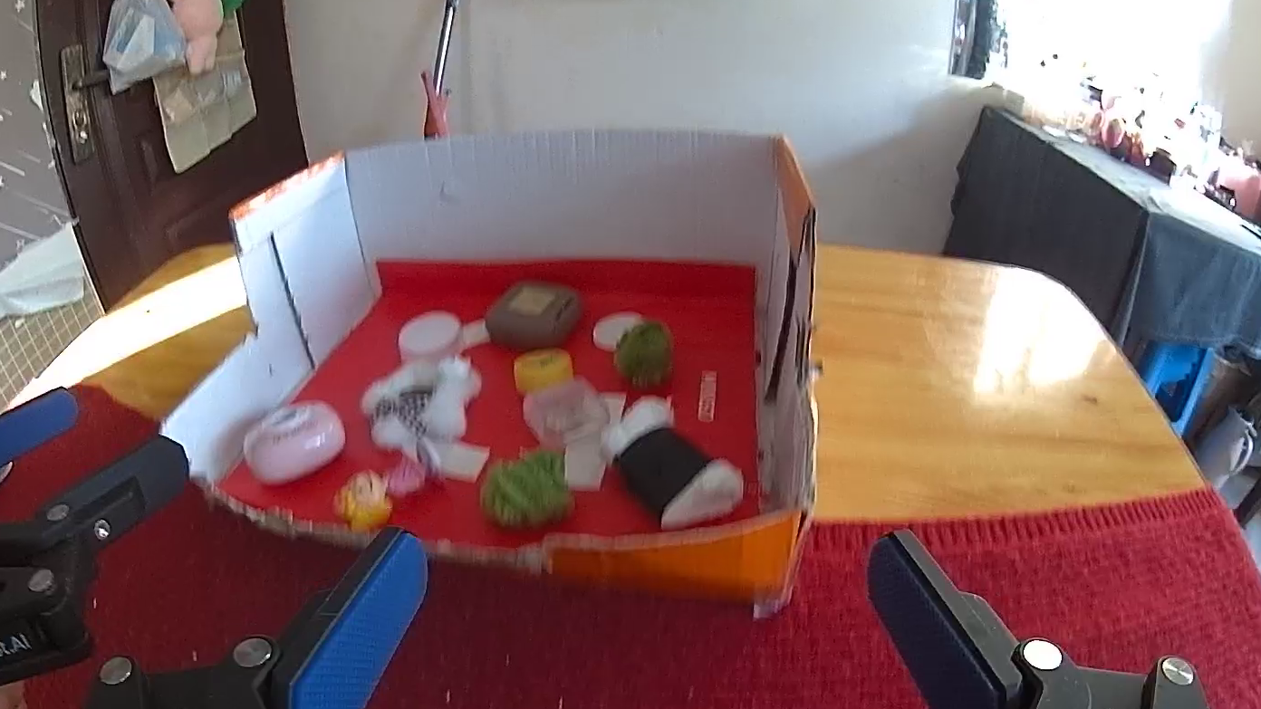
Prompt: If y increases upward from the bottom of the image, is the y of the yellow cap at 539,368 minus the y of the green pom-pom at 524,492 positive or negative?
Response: positive

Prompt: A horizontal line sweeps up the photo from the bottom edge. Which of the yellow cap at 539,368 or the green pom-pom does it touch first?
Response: the green pom-pom

